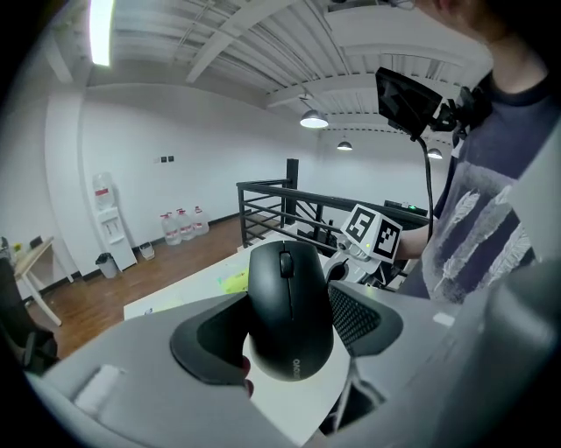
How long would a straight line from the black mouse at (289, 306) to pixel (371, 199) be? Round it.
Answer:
roughly 18 feet
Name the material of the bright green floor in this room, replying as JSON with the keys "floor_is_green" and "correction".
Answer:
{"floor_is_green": false, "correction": "The floor is not green; it is brown and looks like wood."}
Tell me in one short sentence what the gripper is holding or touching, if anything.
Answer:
The gripper is holding a black computer mouse.
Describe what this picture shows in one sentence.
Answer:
A wide-angle view from a gripper shows a black computer mouse between its jaws above a white table, with a person in a dark printed T-shirt on the right and a white-walled room with a water dispenser and large water bottles behind.
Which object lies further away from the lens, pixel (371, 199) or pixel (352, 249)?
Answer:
pixel (371, 199)
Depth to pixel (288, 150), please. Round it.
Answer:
roughly 12 feet
